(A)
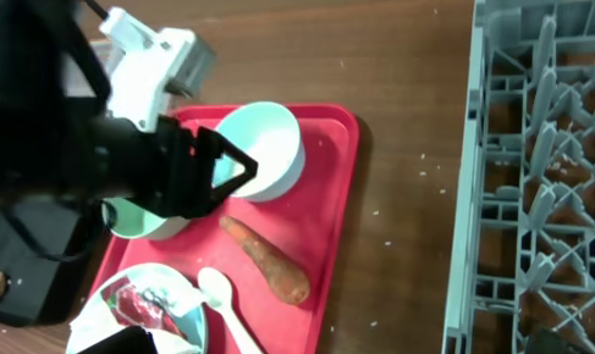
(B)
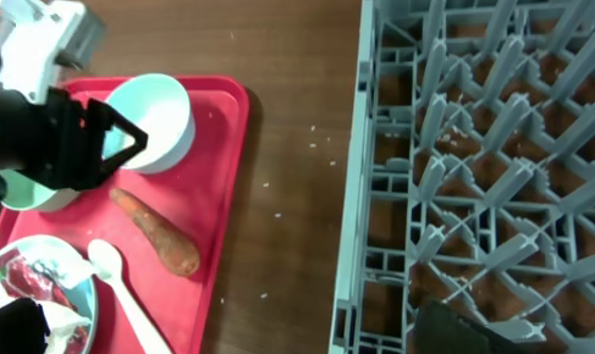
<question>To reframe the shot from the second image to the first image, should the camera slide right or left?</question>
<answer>left</answer>
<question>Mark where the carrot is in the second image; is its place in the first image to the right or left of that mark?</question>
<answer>right</answer>
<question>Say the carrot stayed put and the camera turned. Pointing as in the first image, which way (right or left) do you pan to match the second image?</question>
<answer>right</answer>
